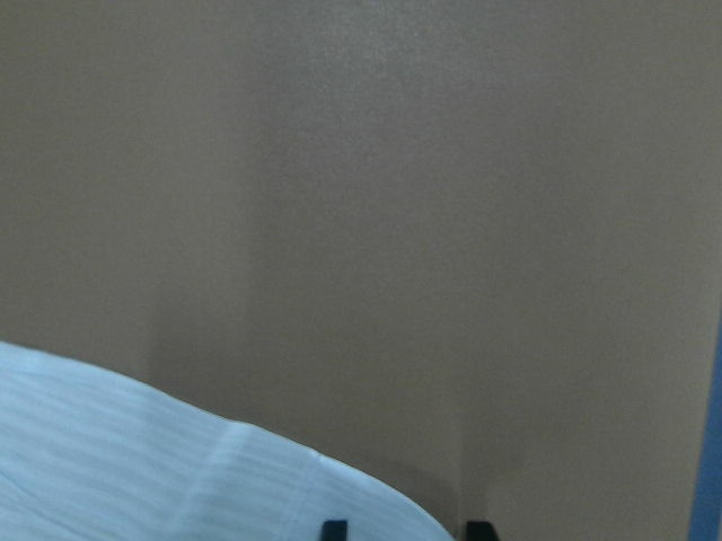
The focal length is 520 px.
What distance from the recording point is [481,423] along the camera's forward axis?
15.9 centimetres

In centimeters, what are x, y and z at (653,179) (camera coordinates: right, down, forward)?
(9.2, -2.8, 16.4)

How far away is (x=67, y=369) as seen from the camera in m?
0.151

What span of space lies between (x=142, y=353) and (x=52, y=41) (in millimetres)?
97

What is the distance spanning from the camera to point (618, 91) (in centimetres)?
16.4

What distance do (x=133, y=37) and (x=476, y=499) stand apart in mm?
173

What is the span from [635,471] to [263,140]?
0.504ft

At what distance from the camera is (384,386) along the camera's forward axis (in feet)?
0.518

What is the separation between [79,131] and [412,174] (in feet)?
0.327

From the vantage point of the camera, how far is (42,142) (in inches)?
6.03

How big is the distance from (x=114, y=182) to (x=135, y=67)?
0.035 m

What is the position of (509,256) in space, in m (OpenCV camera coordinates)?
(0.045, -0.004, 0.161)

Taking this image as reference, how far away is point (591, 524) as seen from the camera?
6.33 inches

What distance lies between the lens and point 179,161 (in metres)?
0.156

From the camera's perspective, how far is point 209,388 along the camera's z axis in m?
0.155

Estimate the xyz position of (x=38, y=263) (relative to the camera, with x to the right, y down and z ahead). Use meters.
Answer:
(-0.095, -0.002, 0.153)

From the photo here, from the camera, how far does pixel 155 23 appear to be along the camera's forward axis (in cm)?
15.6

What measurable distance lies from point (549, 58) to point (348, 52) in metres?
0.063
